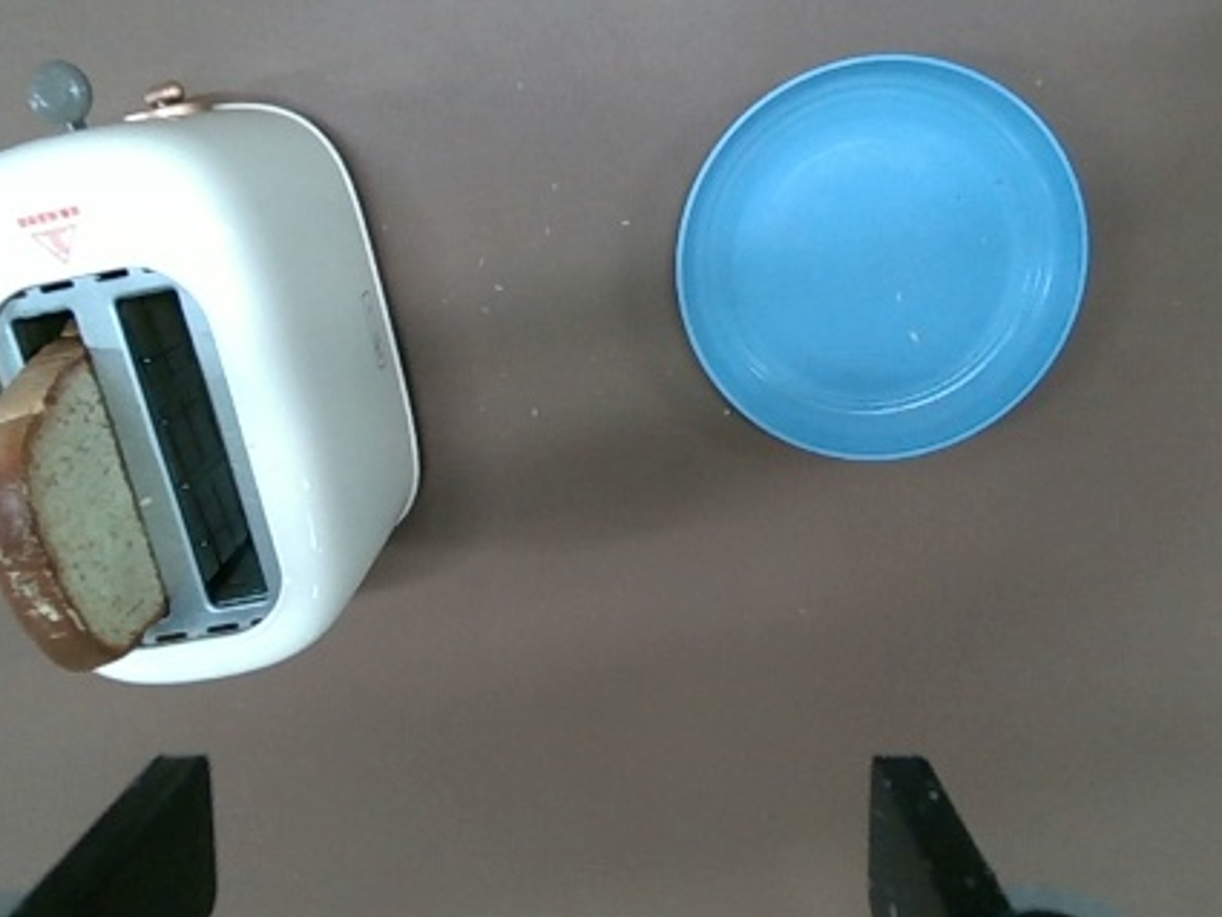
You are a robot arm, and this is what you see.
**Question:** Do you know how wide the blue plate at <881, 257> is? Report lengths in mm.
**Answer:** ~198 mm

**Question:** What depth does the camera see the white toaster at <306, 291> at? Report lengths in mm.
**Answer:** ~452 mm

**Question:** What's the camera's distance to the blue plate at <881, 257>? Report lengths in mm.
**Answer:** ~552 mm

